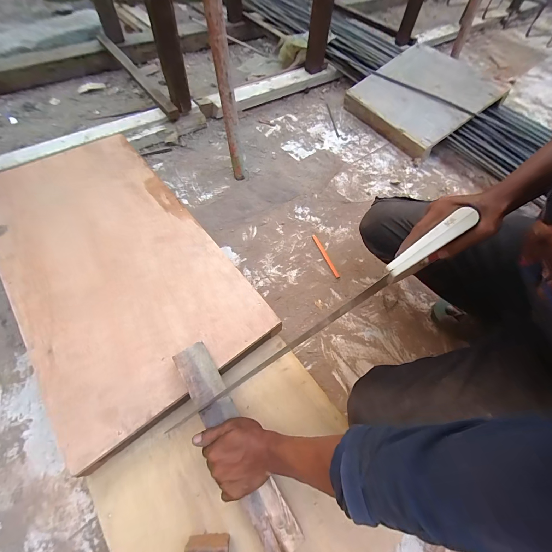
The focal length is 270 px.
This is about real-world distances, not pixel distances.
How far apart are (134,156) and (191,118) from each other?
1.181 ft

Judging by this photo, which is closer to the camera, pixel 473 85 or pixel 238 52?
pixel 473 85

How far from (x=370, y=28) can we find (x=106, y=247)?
6.589 feet

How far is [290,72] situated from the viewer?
122.7 centimetres

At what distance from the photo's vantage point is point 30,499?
1.518 feet

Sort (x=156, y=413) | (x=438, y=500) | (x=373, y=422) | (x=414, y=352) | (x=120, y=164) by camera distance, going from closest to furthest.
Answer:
(x=438, y=500) → (x=373, y=422) → (x=156, y=413) → (x=414, y=352) → (x=120, y=164)

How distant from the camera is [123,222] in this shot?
2.146 feet

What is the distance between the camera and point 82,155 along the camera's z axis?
2.572ft

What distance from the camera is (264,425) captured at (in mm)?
490

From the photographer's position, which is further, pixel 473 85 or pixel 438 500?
pixel 473 85

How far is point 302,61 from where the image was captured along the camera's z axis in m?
1.308

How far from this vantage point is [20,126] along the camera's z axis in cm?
107.9

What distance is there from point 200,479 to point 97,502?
6.43 inches

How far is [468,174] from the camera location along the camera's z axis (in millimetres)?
1000

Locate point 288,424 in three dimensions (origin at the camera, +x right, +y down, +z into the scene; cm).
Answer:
(2.4, 27.4, 49.4)

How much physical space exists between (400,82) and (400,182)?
0.489 m

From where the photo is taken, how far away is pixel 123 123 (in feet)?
3.220

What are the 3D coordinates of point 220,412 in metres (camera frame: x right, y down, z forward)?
(-0.088, 0.217, 0.427)

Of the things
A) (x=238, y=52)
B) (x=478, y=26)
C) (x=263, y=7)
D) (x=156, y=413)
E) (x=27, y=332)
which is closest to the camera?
(x=156, y=413)

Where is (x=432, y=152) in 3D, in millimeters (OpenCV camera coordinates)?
(603, -475, 1027)

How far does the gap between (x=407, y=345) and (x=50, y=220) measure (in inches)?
36.13

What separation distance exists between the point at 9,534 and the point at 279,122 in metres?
1.349

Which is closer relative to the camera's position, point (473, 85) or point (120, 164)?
point (120, 164)
